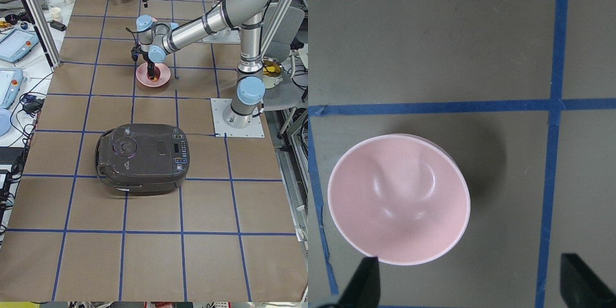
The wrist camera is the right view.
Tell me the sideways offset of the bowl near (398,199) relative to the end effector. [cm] Something like 6.1 centimetres left.
